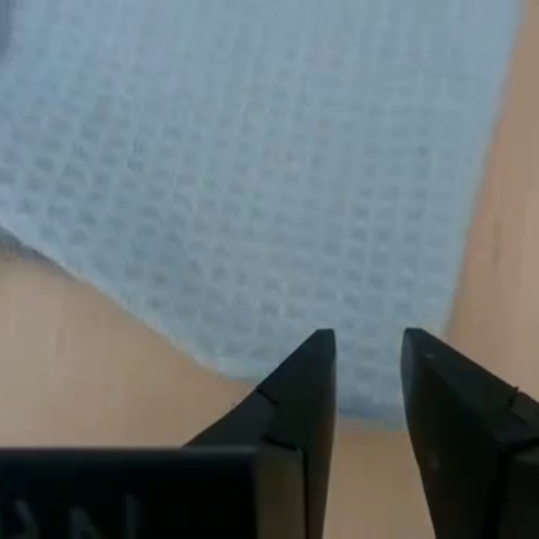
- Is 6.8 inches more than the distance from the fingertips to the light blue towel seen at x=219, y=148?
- yes
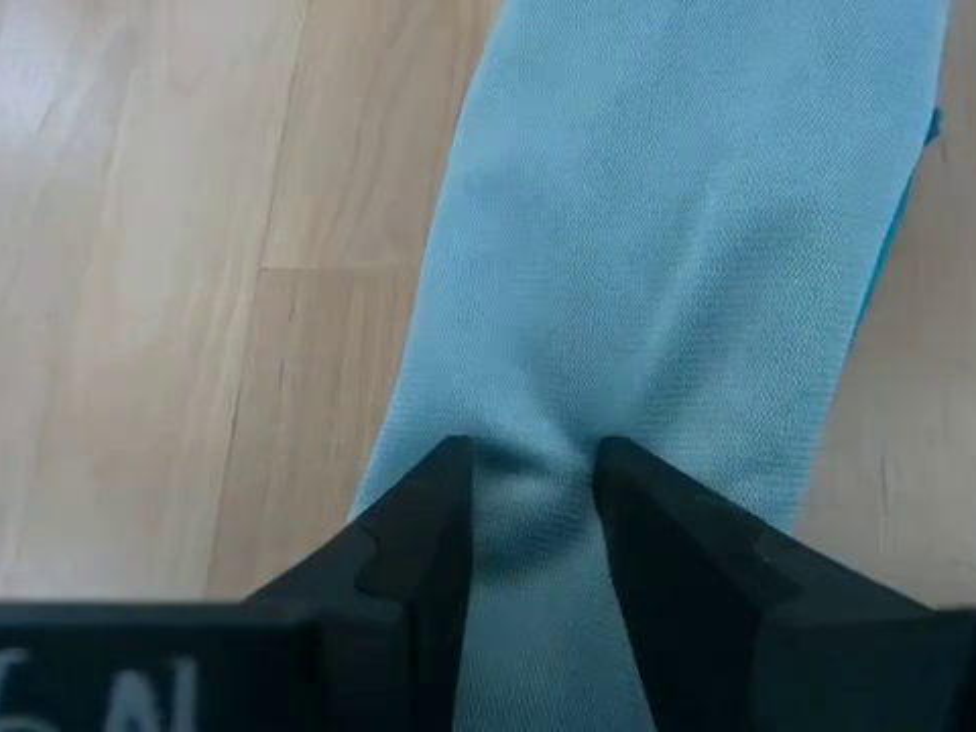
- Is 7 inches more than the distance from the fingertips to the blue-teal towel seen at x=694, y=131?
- yes
